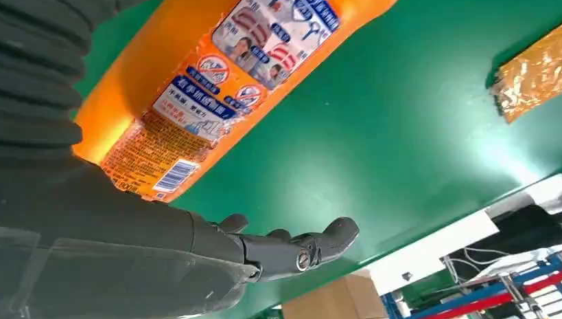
Q: Checking: how far is the surface at 109,56 from my camera right now (cm)?
A: 17.4 centimeters.
Q: Checking: how far is the surface at 340,209 from my camera right now (cm)?
A: 42.8 centimeters.
Q: Checking: how far is the surface at 329,214 from my camera right now (cm)?
A: 43.0 centimeters.
